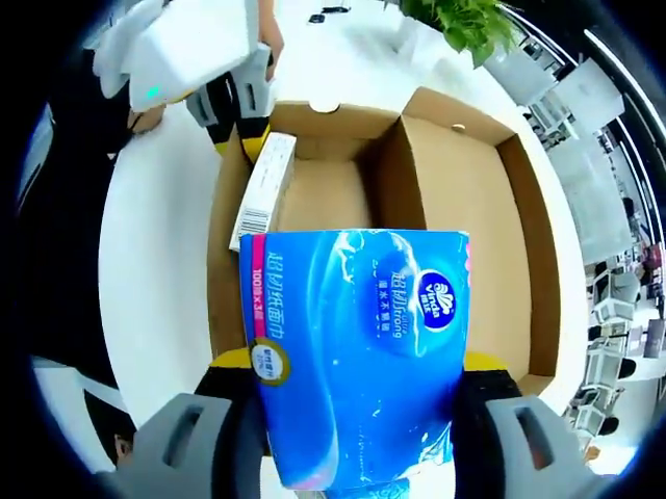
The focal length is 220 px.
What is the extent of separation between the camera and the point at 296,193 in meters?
0.240

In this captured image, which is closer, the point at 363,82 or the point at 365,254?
the point at 365,254

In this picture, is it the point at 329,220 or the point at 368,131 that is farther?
the point at 329,220

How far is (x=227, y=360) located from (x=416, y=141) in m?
0.221

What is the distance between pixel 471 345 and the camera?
15.4 centimetres

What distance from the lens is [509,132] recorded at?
19.0cm

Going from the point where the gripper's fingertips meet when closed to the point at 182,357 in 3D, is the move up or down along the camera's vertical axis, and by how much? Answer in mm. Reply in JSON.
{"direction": "down", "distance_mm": 60}

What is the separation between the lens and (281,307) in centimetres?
6.9

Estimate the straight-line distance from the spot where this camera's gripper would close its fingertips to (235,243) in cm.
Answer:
11.8

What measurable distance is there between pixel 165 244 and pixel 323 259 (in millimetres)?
240

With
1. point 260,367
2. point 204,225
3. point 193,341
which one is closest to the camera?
point 260,367

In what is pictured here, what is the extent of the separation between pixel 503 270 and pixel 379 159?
0.187 meters

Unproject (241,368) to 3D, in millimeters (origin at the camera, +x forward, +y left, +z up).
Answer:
(79, 47, -51)

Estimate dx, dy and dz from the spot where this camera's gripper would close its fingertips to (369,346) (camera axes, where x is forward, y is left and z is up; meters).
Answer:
(-0.058, 0.004, 0.024)

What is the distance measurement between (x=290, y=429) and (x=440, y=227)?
17.0 centimetres

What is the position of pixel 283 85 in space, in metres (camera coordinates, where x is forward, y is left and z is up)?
(0.276, 0.110, 0.282)

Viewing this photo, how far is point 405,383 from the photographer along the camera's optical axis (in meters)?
0.069

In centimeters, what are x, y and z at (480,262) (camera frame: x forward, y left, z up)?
(17.2, -11.8, -0.8)

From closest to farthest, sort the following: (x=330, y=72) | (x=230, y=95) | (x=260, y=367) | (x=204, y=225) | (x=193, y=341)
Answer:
(x=260, y=367), (x=230, y=95), (x=193, y=341), (x=204, y=225), (x=330, y=72)

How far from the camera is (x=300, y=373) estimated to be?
6.7 centimetres

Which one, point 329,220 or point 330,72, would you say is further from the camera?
point 330,72

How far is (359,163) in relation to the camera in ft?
0.876

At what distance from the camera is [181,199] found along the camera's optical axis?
20.6 cm

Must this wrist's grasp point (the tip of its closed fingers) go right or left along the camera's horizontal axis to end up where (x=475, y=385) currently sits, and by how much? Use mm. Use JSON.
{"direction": "right", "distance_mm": 39}

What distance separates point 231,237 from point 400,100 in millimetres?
369

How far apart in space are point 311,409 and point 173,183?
297mm

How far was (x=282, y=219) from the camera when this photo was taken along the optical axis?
0.757 feet
